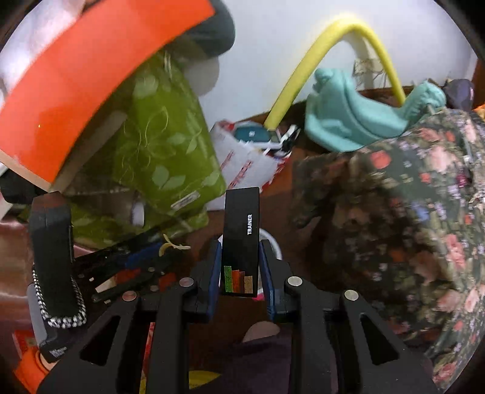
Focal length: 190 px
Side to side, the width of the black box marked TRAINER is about 2.3cm.
